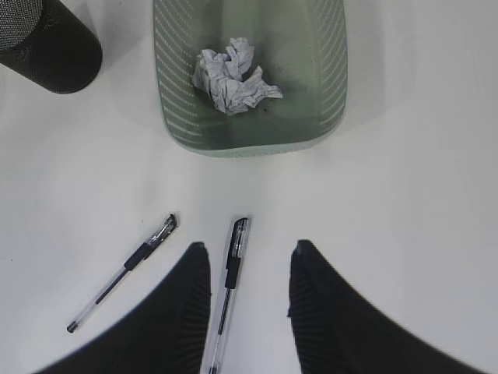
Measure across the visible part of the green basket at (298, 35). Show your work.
Real size ≈ 15.5 cm
Opposite edges: (157, 78), (347, 78)
Size in the image = 347 - 157 = 190 px
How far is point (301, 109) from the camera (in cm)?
38.2
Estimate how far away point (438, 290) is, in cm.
35.4
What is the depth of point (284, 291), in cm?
36.8
